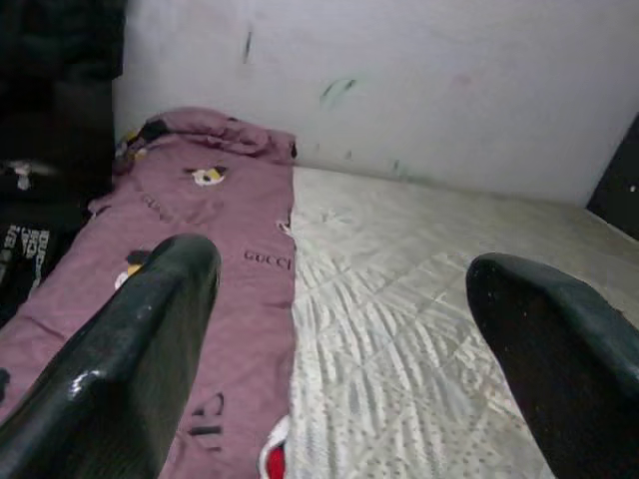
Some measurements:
Camera distance of the surface at (x=68, y=237) in inches? The depth is 40.4 inches.
Camera distance of the surface at (x=546, y=374) in inches? The depth is 2.8 inches.
Camera distance of the surface at (x=315, y=248) in inches? The depth is 37.8 inches.
Camera distance of the surface at (x=87, y=242) in inches? The depth is 31.4 inches.
